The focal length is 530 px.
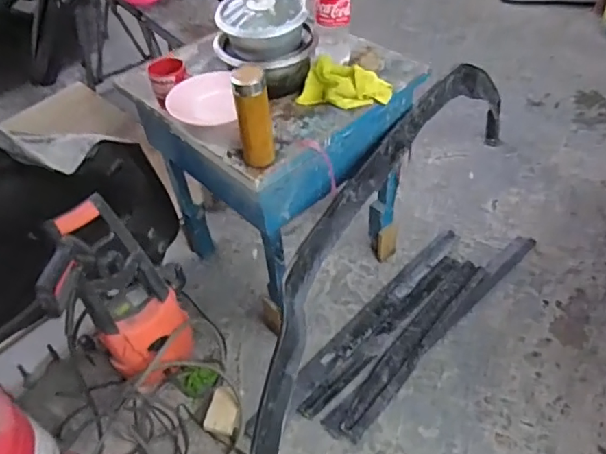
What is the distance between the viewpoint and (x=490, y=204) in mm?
2065

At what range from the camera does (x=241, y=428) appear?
1.490 m

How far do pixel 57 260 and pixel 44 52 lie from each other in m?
1.459

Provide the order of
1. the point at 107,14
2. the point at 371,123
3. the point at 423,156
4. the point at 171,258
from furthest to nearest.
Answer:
the point at 107,14, the point at 423,156, the point at 171,258, the point at 371,123

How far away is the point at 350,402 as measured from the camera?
5.036 ft

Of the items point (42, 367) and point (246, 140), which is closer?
point (246, 140)

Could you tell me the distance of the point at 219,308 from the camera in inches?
72.52

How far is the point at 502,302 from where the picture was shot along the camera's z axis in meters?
1.734

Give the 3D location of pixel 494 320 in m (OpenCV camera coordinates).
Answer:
(0.620, 0.303, 1.695)

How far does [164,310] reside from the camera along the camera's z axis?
1.418 m

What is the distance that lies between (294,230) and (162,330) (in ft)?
2.387

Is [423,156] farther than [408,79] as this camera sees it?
Yes

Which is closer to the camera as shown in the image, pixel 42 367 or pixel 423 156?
pixel 42 367

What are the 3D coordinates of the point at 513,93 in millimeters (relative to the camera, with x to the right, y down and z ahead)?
(968, -611, 2442)

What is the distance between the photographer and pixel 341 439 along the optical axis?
1.468 meters

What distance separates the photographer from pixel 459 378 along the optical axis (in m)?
1.577

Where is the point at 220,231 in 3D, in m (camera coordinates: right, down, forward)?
(-0.318, 0.018, 2.042)

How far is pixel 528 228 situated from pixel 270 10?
1.264 meters

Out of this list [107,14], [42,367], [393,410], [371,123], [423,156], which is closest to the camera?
[371,123]

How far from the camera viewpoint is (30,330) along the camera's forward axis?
5.507 feet

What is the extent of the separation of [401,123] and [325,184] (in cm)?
27.7

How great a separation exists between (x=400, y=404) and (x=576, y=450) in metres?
0.479

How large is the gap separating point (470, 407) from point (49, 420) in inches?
49.98
